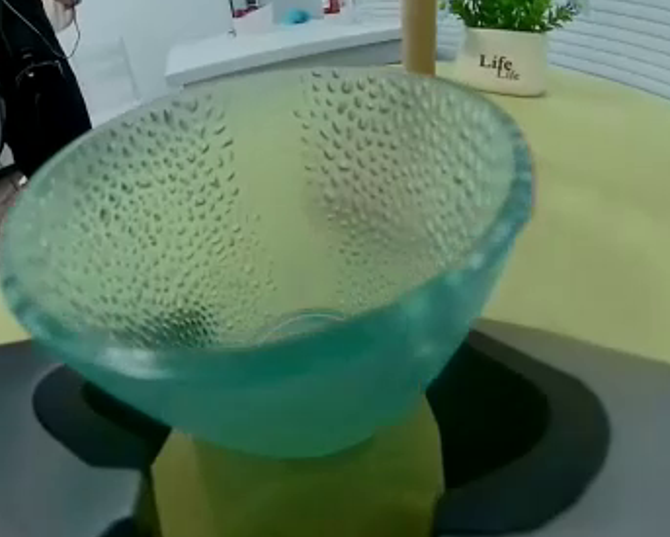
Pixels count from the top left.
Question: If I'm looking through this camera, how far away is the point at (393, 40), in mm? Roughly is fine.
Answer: Roughly 481 mm from the viewpoint.

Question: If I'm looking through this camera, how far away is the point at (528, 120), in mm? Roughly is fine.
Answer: Roughly 245 mm from the viewpoint.

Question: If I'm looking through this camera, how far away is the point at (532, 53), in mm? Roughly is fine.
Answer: Roughly 246 mm from the viewpoint.

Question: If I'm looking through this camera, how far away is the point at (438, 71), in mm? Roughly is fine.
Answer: Roughly 384 mm from the viewpoint.

